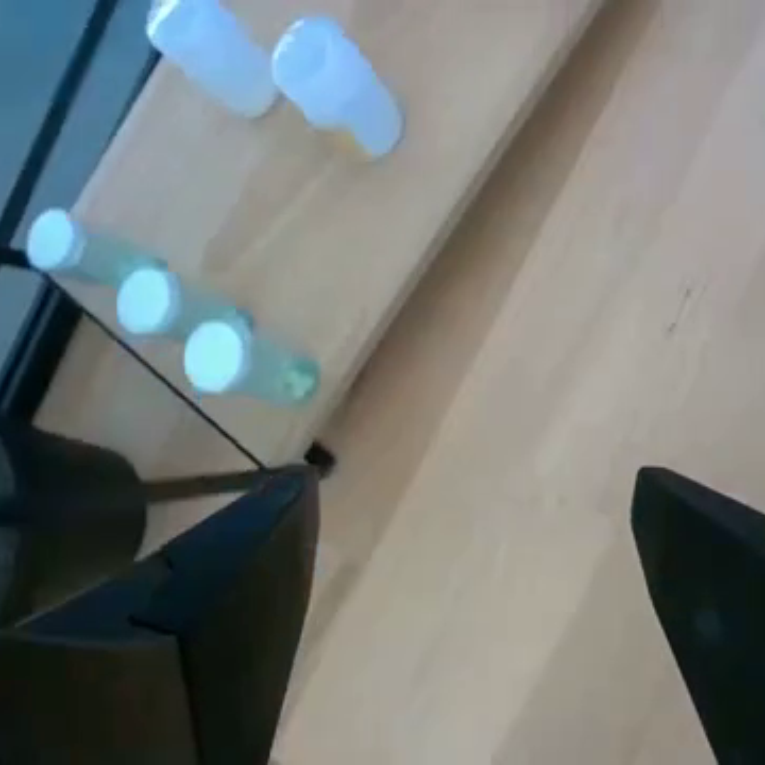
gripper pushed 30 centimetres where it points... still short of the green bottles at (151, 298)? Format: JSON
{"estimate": false}
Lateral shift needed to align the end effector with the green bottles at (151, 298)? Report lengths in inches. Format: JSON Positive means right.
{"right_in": -4.4}
